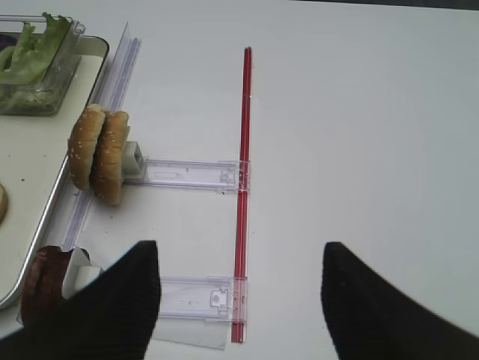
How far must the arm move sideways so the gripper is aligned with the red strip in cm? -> right by 0.2 centimetres
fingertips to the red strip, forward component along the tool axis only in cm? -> 22.6 centimetres
